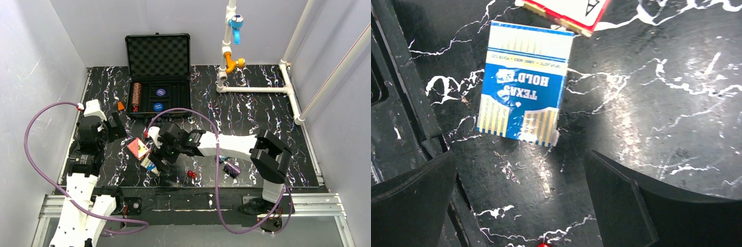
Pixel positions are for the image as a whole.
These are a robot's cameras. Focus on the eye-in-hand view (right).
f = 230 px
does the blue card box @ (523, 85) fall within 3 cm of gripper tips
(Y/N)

N

